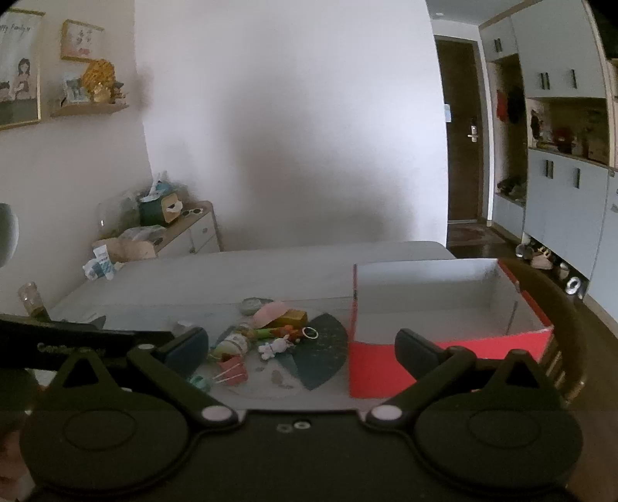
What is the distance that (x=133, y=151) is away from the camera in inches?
45.18

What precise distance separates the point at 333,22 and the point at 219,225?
1.15 m

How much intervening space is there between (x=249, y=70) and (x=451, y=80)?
201.2 cm

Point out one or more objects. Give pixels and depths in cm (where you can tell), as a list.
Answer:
- metal ring [309,333]
- red box [386,366]: 30.6 cm

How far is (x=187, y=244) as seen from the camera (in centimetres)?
109.1

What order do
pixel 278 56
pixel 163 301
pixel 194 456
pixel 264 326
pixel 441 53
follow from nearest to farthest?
1. pixel 194 456
2. pixel 264 326
3. pixel 163 301
4. pixel 278 56
5. pixel 441 53

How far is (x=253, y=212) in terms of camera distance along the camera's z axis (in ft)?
4.57

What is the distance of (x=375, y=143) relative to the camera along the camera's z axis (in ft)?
3.83

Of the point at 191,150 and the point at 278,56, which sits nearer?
the point at 278,56

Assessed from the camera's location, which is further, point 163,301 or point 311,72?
point 311,72

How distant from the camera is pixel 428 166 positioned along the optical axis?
46.08 inches

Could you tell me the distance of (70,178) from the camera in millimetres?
768

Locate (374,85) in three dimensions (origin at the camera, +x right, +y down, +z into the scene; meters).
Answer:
(0.310, -0.788, 1.052)

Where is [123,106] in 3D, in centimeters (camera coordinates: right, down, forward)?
(-77.6, -69.7, 93.8)

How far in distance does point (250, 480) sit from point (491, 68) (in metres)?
3.15

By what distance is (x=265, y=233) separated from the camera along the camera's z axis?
1.43m

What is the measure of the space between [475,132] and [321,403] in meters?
2.81

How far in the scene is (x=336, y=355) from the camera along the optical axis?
410mm
